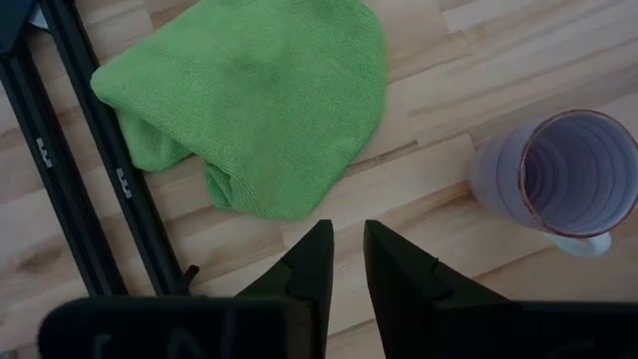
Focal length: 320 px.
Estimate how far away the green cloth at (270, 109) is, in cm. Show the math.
Real span: about 23.4 cm
Opposite edges: (115, 109), (382, 109)
Span in pixels = 382 - 115 = 267 px
Distance = focal length * real span / span in pixels = 320 * 23.4 / 267 = 28.0 cm
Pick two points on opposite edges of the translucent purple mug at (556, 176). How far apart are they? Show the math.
Real span: about 8.8 cm
Opposite edges: (529, 226), (593, 110)
Span in pixels = sqrt((593 - 529)^2 + (226 - 110)^2) = 132 px
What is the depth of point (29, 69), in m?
0.287
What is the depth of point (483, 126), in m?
0.318
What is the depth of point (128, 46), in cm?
30.2
